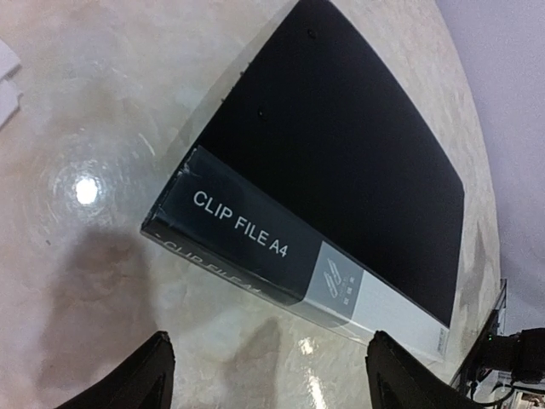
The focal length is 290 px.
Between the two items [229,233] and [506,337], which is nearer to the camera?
[229,233]

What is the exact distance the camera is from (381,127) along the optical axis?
0.211 m

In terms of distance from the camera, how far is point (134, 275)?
0.117 m

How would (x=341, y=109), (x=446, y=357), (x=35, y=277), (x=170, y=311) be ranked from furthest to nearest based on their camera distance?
(x=446, y=357) → (x=341, y=109) → (x=170, y=311) → (x=35, y=277)

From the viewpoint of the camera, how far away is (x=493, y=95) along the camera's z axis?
44.8cm

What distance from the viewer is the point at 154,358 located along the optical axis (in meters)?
0.076

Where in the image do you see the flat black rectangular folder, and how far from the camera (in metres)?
[340, 145], 0.176 metres

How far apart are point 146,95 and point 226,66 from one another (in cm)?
5.1

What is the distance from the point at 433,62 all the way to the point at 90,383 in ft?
1.633

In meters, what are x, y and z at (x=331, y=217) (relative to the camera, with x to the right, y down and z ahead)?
(0.035, 0.010, 0.162)

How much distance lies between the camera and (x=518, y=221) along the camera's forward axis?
447 mm

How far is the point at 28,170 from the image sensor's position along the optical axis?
3.73 inches

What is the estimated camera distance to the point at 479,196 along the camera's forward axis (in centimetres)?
38.7

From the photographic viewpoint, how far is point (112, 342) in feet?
0.350

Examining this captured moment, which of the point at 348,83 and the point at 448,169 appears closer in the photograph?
the point at 348,83

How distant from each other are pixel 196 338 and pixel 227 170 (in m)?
0.083

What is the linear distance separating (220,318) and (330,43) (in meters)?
0.195

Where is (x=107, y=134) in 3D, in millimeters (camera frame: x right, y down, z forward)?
(-74, -30, 117)
